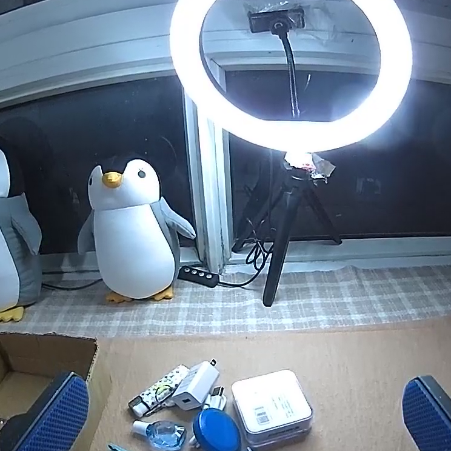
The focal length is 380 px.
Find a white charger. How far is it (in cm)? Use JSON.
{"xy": [193, 390], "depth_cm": 36.2}
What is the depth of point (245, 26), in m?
0.402
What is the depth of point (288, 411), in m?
0.344
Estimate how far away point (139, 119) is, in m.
0.528
